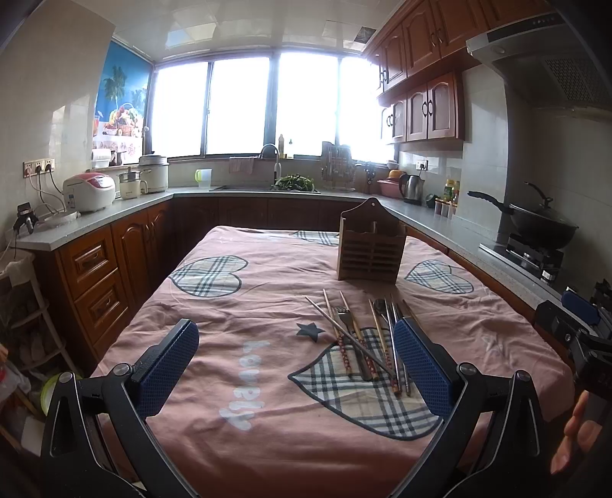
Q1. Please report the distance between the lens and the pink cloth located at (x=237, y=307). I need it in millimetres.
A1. 396 millimetres

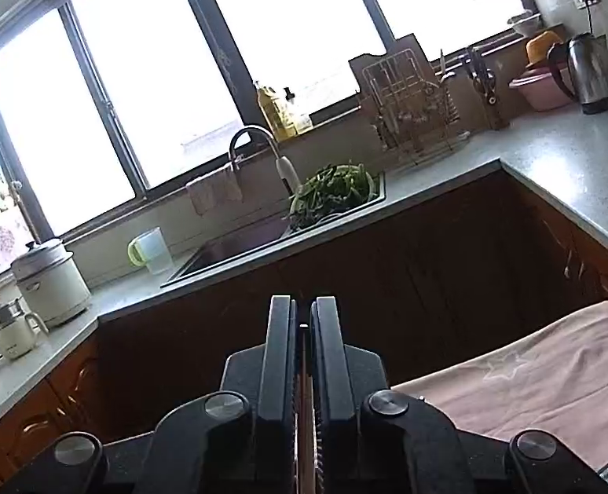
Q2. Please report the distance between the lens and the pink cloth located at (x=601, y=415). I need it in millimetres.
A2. 399 millimetres

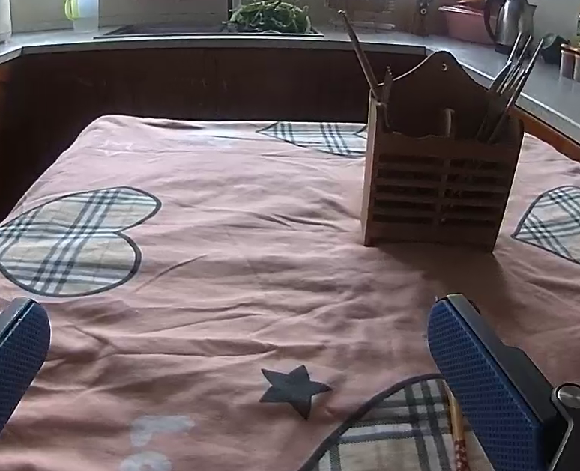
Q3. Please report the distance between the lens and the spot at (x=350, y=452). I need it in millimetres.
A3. 254 millimetres

